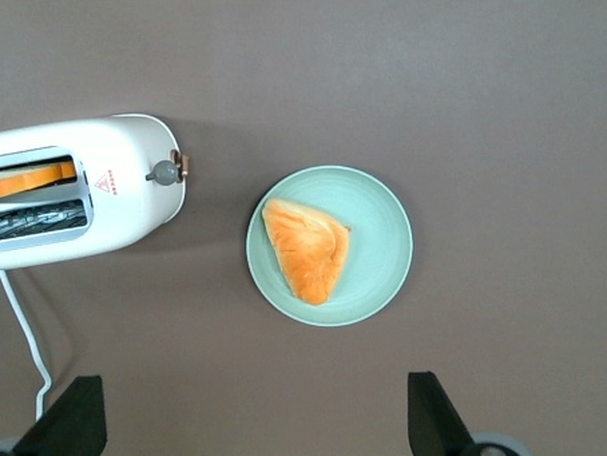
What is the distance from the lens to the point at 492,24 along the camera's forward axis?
0.592 m

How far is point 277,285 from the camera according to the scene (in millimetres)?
649

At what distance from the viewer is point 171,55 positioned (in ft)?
1.968

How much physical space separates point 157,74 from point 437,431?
0.581 meters

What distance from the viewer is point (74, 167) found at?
19.52 inches

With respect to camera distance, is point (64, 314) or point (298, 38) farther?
point (64, 314)

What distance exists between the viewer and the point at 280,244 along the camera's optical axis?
1.979 feet

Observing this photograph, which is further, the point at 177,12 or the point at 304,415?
the point at 304,415

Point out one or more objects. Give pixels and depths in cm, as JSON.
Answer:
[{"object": "triangular pastry", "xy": [308, 248], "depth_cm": 59.9}, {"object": "small grey button", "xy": [166, 171], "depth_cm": 49.0}, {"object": "pale green plate", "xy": [380, 272], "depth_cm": 64.6}]

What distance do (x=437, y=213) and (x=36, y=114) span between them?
1.669 feet

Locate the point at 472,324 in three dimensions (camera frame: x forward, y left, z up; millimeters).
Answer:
(673, -216, -123)

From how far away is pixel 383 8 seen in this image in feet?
1.928

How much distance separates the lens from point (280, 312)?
67.0 centimetres

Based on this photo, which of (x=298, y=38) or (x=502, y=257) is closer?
(x=298, y=38)

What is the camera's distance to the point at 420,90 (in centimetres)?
60.8

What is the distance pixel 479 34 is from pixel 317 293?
1.192 ft

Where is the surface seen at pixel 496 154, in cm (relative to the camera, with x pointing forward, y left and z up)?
(62.5, -23.5, 9.0)

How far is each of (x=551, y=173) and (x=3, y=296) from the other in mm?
712
